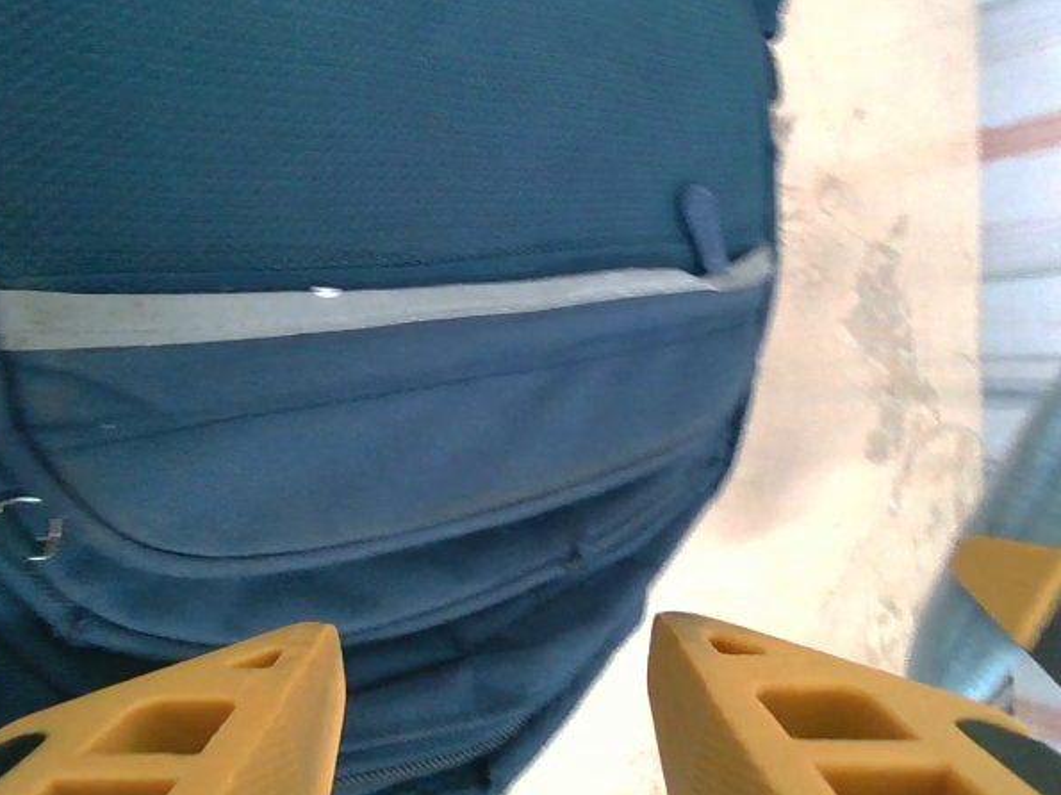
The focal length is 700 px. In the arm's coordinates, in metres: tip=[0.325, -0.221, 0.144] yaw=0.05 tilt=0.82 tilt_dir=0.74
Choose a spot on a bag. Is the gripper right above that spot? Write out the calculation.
Bag: pixel (345, 300)
Where the gripper would land: (301, 570)
Offset right in the image ≈ 0.004 m
Offset up in the image ≈ 0.053 m
Image right, in the arm's axes = (cos(yaw), sin(yaw)) = (cos(0.05), sin(0.05)) = (0.999, 0.050)
Image up, in the arm's axes = (-sin(yaw), cos(yaw)) = (-0.050, 0.999)
Move = offset right · image right + offset up · image up = 0.004 · (0.999, 0.050) + 0.053 · (-0.050, 0.999) = (0.001, 0.053) m
New position = tip + move = (0.325, -0.221) + (0.001, 0.053) = (0.326, -0.168) m
Length of the move = √(0.001² + 0.053²) = 0.053 m
Lined up (within 0.02 m)? 0.053 ≥ 0.02, so no
